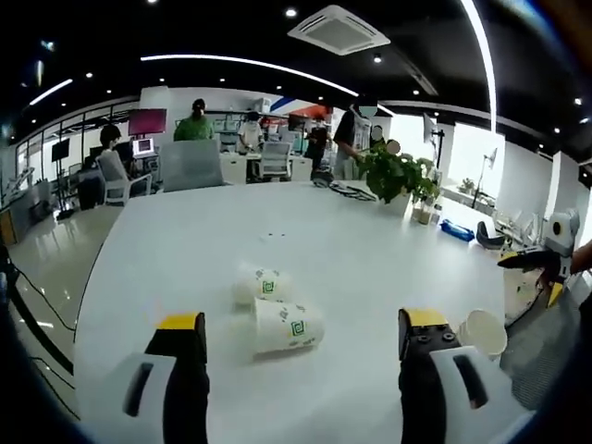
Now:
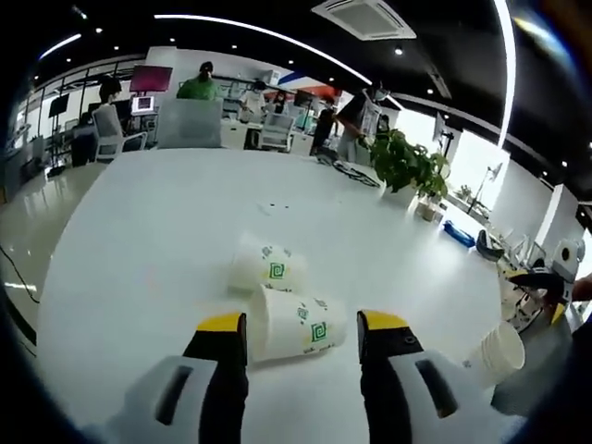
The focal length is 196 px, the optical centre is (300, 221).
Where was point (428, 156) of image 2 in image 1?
[415, 162]
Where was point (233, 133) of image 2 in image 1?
[234, 166]
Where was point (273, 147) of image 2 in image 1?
[274, 175]
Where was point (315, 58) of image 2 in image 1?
[301, 80]
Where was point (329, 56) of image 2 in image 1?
[314, 76]
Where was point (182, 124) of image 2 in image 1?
[183, 165]
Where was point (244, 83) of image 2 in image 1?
[238, 115]
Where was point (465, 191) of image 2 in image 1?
[468, 184]
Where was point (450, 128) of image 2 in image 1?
[441, 124]
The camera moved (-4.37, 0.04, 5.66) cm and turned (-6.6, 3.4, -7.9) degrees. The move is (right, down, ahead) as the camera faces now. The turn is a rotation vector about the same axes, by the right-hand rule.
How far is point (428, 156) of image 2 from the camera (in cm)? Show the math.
In image 1: (415, 162)
Lens distortion: too large to triangulate
Depth ≈ 63.4 cm
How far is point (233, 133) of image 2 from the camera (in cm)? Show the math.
In image 1: (234, 166)
Lens distortion: too large to triangulate
Depth ≈ 236.8 cm
